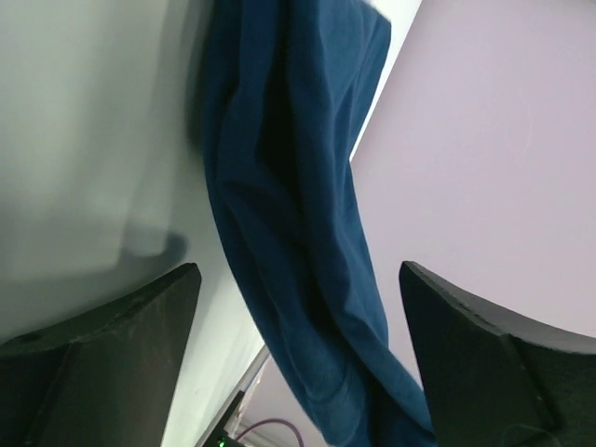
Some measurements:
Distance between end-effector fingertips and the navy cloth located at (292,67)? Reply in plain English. The navy cloth located at (292,67) lies roughly 7.8 cm from the fingertips.
